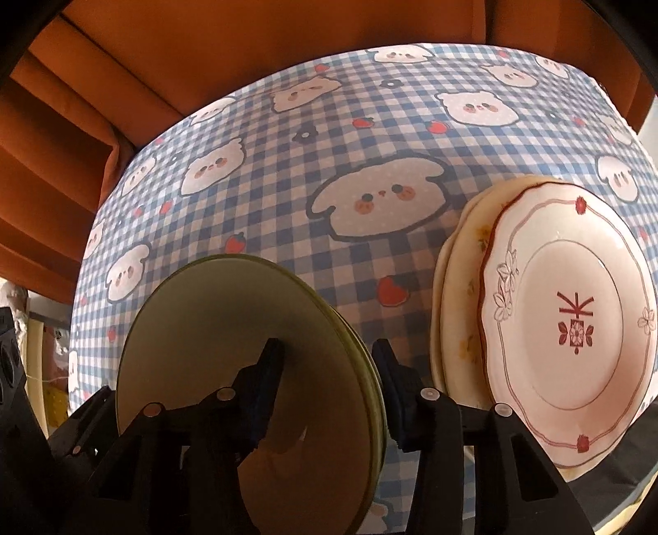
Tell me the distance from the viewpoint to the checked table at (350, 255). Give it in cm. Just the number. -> 18.6
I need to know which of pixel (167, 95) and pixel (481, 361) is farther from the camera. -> pixel (167, 95)
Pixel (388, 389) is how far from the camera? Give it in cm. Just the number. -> 8.4
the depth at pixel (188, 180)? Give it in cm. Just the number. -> 27.9
